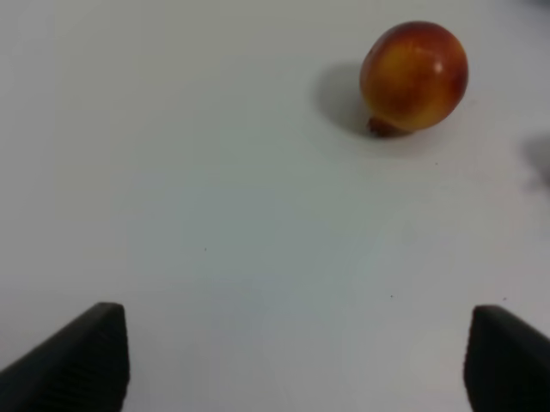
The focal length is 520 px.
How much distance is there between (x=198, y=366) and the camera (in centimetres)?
32.5

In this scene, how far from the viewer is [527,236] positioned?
37.7 centimetres

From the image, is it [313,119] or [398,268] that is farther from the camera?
[313,119]

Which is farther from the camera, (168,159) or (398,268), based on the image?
(168,159)

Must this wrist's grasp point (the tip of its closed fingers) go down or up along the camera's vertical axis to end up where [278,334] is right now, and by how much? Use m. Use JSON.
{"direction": "down", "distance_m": 0.051}

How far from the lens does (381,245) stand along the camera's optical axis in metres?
0.370

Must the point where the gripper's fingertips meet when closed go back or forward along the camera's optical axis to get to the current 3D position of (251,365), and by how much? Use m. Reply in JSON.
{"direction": "forward", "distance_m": 0.203}

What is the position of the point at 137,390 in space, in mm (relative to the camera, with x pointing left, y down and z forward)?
(86, 109, 317)

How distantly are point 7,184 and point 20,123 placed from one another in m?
0.057

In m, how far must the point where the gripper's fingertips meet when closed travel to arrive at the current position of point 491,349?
0.044

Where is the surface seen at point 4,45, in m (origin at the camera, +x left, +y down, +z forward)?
(0.238, -0.142, 0.454)

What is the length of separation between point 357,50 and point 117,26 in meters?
0.215

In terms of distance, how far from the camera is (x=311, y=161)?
404mm

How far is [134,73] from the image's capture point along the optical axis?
44.2cm

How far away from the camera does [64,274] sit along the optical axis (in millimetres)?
353

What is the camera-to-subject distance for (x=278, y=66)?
451mm

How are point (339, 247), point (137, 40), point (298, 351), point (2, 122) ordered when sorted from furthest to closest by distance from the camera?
1. point (137, 40)
2. point (2, 122)
3. point (339, 247)
4. point (298, 351)

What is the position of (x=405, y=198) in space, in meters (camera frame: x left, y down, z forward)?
(-0.094, -0.008, 0.390)

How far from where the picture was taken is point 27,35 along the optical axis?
461 millimetres

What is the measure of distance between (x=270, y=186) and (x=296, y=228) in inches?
1.59

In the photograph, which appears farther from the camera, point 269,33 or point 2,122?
point 269,33

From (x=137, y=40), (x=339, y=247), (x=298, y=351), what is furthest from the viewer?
(x=137, y=40)

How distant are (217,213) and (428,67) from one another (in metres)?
0.178

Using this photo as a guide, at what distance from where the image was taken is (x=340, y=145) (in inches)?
16.23

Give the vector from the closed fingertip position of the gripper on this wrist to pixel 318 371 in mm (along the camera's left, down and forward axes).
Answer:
(-21, 71, 202)

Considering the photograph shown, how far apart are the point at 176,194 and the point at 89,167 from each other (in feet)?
0.231

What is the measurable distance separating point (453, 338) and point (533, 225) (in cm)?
11.0
